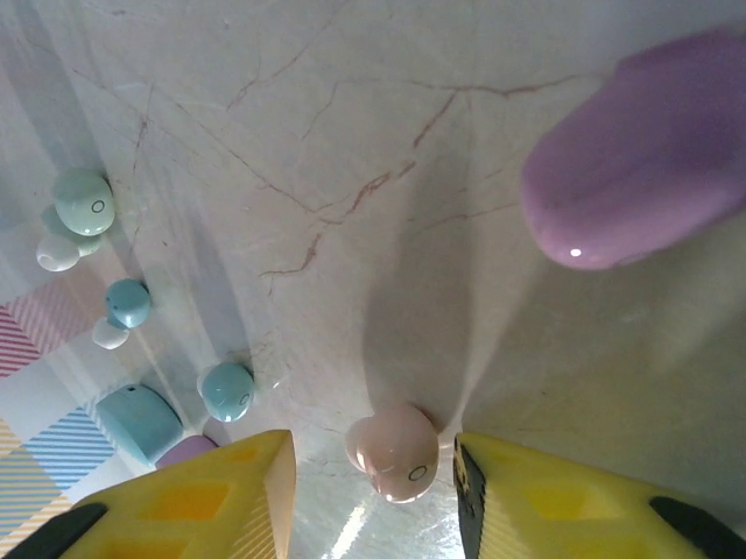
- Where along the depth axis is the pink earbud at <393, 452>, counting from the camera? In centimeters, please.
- ~9 centimeters
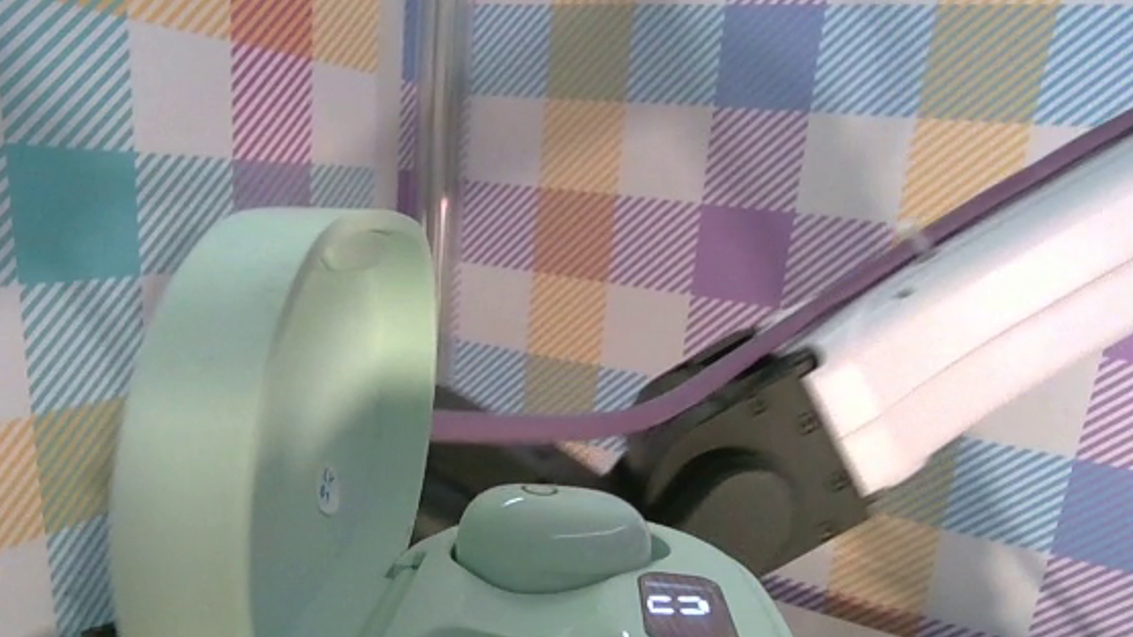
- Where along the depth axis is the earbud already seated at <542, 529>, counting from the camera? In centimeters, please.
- ~8 centimeters
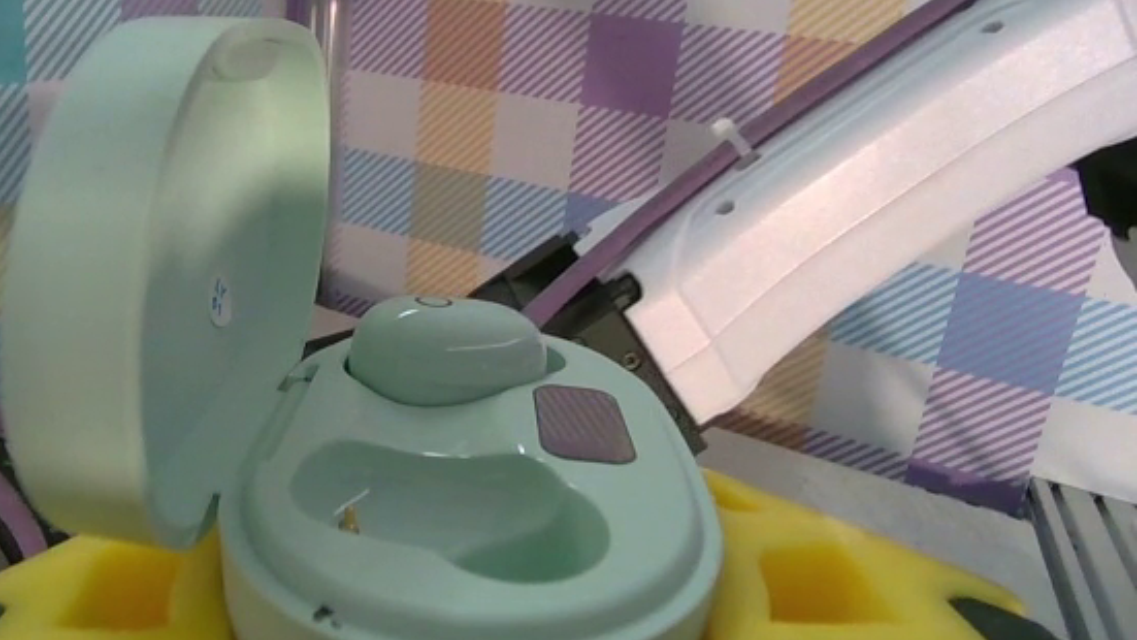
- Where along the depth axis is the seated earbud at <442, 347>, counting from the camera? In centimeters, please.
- ~8 centimeters
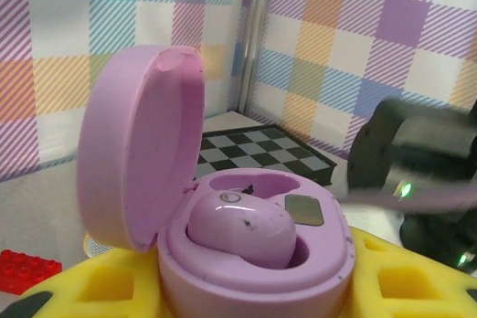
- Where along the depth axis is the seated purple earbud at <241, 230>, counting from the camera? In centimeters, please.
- ~6 centimeters
